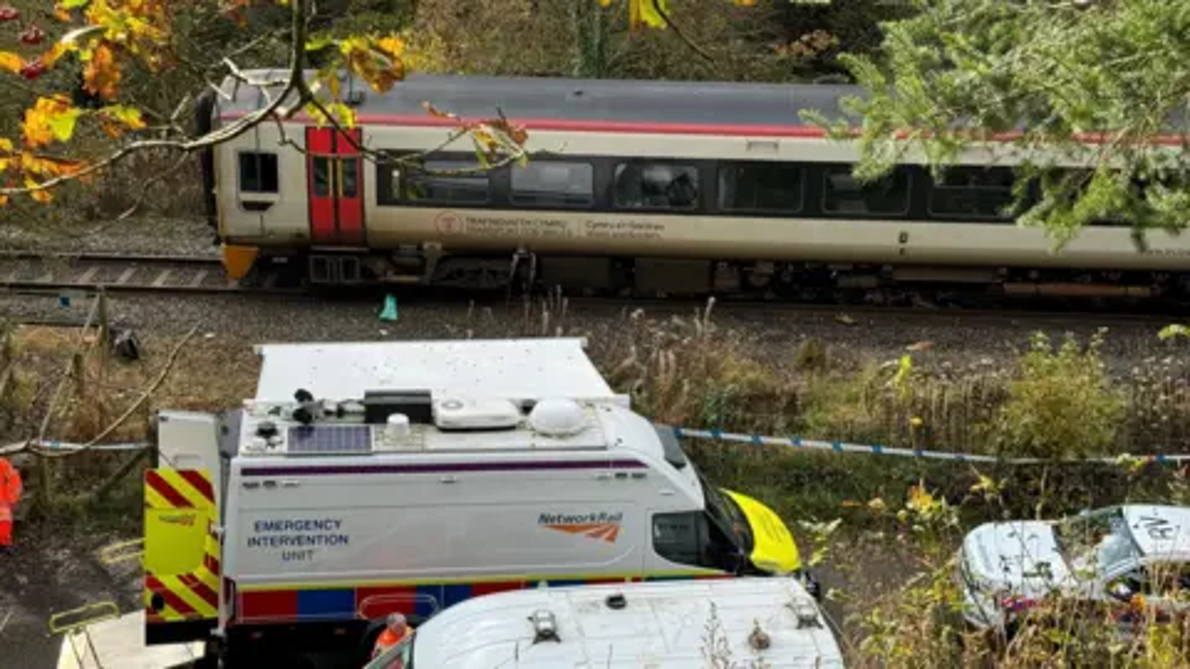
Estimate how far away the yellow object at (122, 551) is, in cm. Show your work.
Edge pixels: (97, 555), (141, 546)
Actual span ≈ 36.3 cm
Span in the image = √((141 − 97)² + (555 − 546)²) = 45 px
Focal length ≈ 1390 px
Depth = focal length × actual span / span in the image = 1390 × 36.3 / 45 = 1121.3 cm
